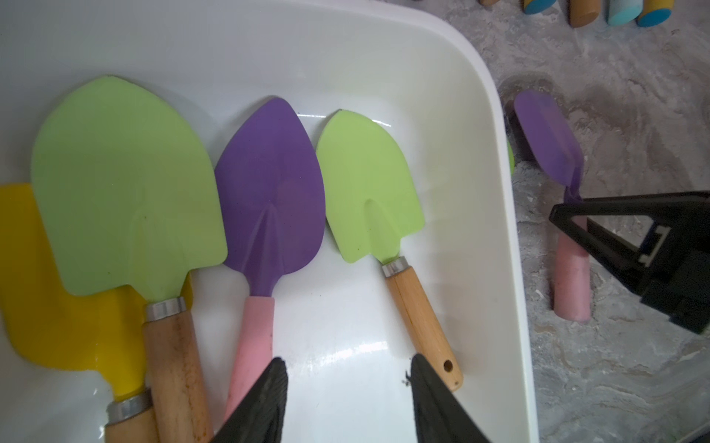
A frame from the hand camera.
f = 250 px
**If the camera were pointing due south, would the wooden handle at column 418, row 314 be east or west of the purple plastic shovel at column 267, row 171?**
West.

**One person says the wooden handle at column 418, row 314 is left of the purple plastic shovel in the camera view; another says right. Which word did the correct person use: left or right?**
Right.

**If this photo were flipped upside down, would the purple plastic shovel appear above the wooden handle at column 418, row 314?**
No.

